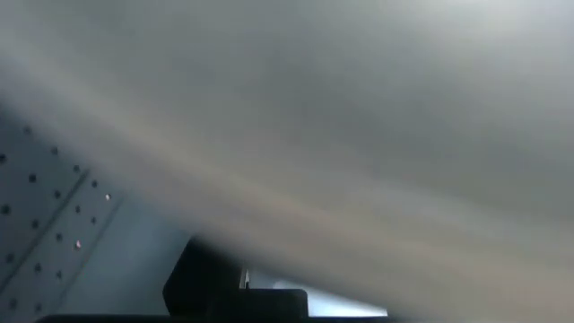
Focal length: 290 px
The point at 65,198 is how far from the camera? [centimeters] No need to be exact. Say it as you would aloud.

Twenty-three centimetres

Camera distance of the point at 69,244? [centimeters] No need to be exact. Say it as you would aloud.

Twenty-four centimetres

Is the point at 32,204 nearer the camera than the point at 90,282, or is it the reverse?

The point at 32,204

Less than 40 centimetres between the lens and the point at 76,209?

Yes

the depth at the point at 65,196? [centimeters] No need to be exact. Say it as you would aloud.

Twenty-three centimetres

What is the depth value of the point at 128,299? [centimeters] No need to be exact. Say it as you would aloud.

Twenty-four centimetres

